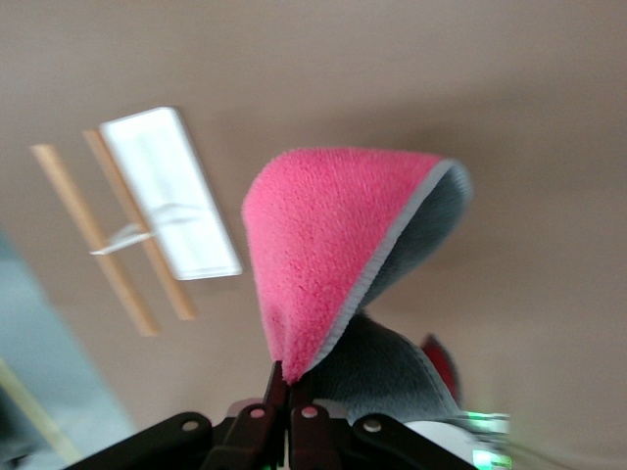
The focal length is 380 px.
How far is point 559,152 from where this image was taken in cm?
38.2

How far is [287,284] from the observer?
0.147 metres

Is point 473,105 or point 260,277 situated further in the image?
point 473,105

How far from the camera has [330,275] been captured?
145 mm

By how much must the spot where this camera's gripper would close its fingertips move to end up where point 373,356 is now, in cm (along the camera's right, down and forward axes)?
(3.6, -0.9, 0.6)

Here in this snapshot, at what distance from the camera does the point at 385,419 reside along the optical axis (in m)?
0.111

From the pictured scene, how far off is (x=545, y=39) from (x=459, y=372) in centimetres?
43.7

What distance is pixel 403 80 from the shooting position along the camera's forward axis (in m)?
0.383

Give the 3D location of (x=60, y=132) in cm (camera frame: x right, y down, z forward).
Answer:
(-34.7, -14.4, 50.9)

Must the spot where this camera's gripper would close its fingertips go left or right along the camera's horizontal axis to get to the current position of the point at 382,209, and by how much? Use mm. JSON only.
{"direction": "right", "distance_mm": 37}

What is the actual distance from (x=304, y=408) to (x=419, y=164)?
4.42 inches

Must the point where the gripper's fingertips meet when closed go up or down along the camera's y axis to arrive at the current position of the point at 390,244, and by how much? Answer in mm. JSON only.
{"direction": "up", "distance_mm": 60}

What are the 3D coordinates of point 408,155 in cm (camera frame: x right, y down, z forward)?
(4.2, -3.9, 17.5)

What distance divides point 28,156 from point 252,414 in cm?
60.5

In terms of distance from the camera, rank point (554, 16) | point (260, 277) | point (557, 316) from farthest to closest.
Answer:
point (557, 316), point (554, 16), point (260, 277)

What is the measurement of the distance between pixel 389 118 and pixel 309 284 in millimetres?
309

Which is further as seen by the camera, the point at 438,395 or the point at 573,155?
the point at 573,155

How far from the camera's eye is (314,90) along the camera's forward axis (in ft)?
1.338

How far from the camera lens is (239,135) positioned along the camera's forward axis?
0.453 m

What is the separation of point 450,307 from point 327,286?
40.9cm

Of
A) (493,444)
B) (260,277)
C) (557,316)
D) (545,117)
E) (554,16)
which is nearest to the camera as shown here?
(260,277)

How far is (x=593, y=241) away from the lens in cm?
41.9

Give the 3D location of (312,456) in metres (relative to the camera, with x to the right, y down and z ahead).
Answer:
(-0.001, 0.052, 0.090)

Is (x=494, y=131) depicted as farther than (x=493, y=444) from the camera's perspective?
No

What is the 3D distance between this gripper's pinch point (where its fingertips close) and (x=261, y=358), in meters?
0.507

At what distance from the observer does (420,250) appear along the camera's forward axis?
227mm

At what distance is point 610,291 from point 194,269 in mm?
545
